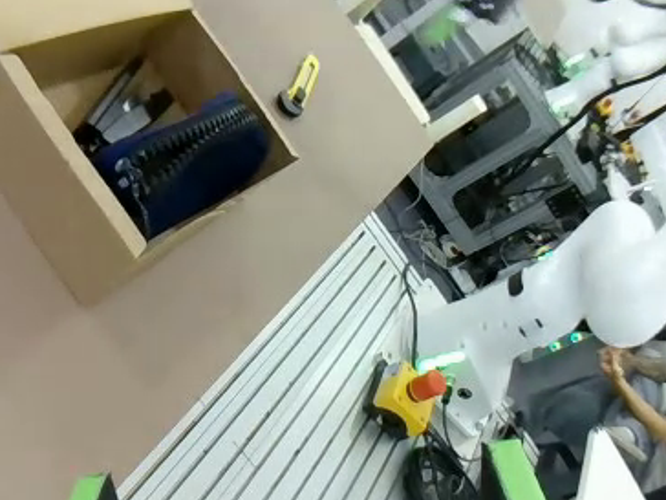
* **the point at 288,422 depth estimate (m):** 0.778
* **the point at 139,334 camera depth (m):** 0.515
* **deeper object, the point at 41,467 vs the point at 92,121:** point at 92,121
